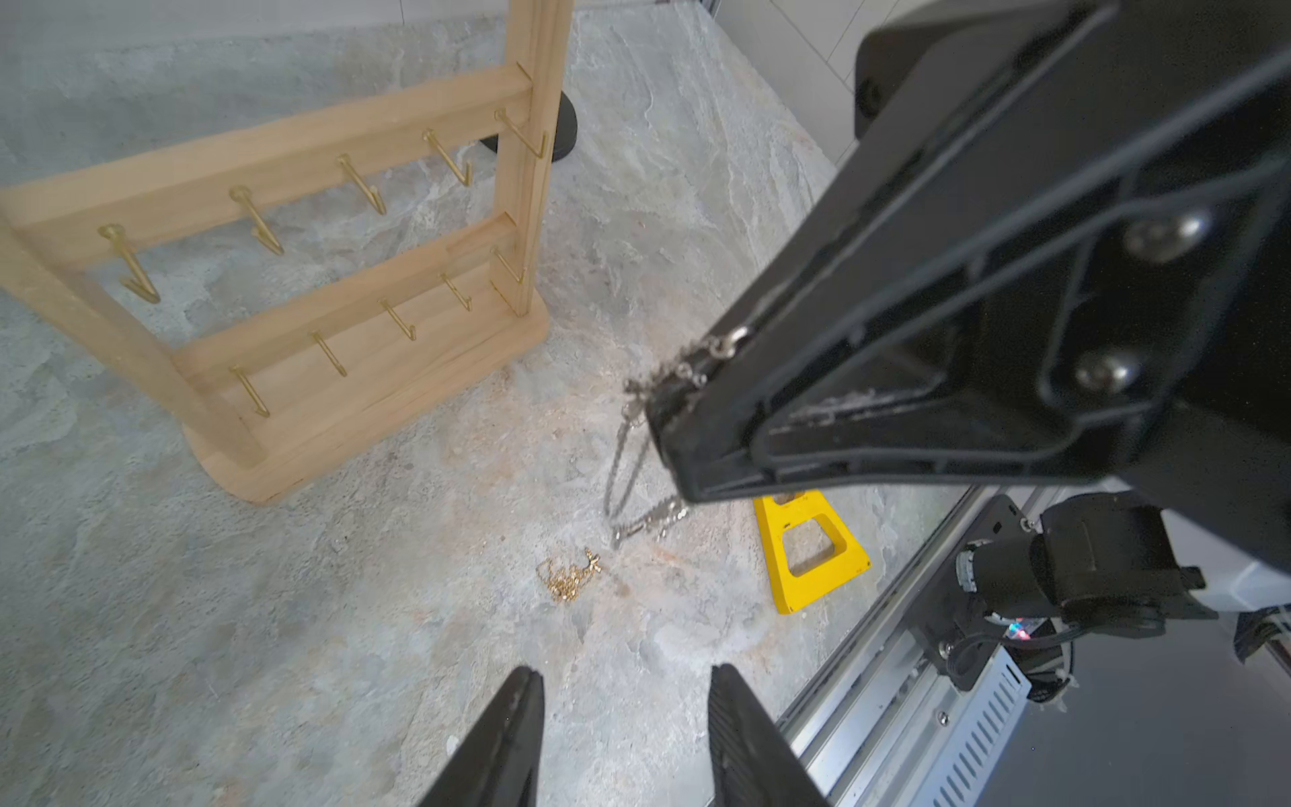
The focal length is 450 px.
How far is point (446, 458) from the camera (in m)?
0.323
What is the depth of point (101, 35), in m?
0.363
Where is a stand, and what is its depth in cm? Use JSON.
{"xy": [293, 142], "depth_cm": 17.4}
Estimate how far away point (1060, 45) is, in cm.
6.0
